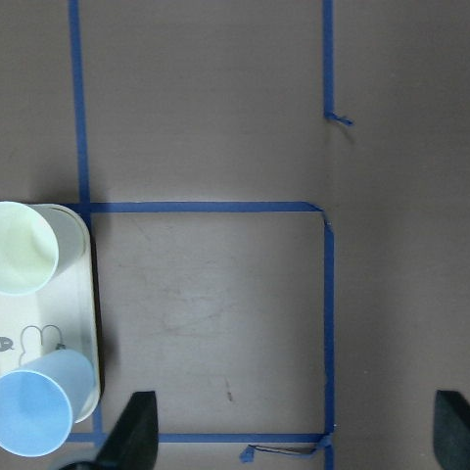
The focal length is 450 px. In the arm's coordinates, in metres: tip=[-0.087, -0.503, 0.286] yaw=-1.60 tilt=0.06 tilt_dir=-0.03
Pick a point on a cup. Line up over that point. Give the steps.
Cup: at (32, 405)
Where the gripper would land: (279, 278)
Error right in the picture ≈ -0.241 m
Error up in the picture ≈ -0.116 m
Picture right, in the arm's axes = (cos(yaw), sin(yaw)) = (cos(-1.60), sin(-1.60)) = (-0.029, -1.000)
Picture up, in the arm's axes = (-sin(yaw), cos(yaw)) = (1.000, -0.029)
Move = error right · picture right + error up · picture up = -0.241 · (-0.029, -1.000) + (-0.116) · (1.000, -0.029) = (-0.109, 0.244) m
Target = tip + move = (-0.087, -0.503) + (-0.109, 0.244) = (-0.196, -0.259) m
Distance to move = √((-0.109)² + 0.244²) = 0.267 m
Lined up already (within 0.02 m)? 0.267 ≥ 0.02, so no
